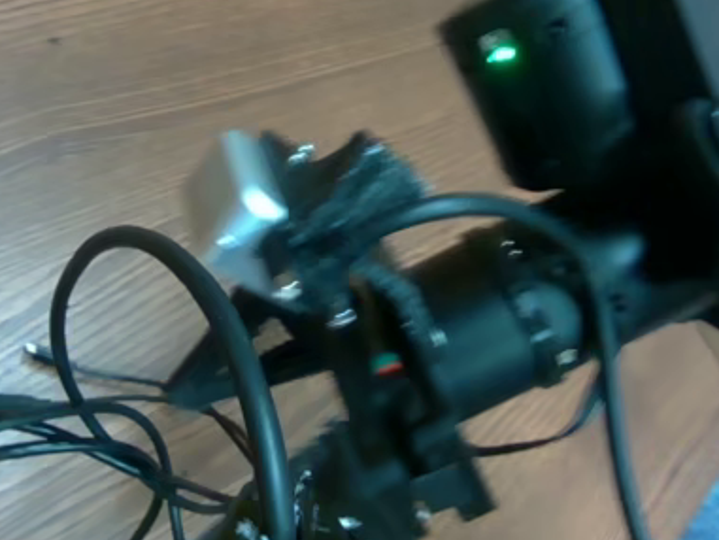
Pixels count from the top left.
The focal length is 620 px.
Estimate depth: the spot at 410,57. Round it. About 76 cm.
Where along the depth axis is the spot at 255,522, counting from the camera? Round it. Looks like 8 cm.
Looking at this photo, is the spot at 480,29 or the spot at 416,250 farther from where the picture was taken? Looks like the spot at 416,250.
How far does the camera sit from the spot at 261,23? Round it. 65 cm, roughly.
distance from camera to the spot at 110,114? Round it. I'd say 51 cm.
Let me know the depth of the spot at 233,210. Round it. About 15 cm.
